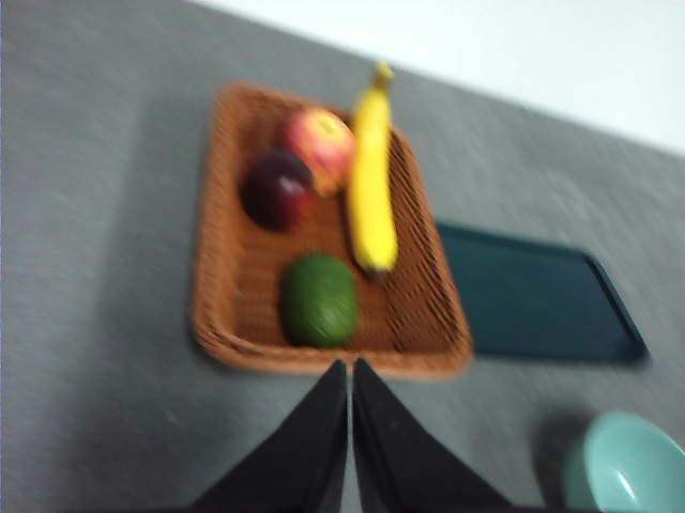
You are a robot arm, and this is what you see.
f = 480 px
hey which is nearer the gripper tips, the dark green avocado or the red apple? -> the dark green avocado
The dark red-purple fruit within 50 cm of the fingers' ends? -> yes
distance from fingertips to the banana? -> roughly 34.5 cm
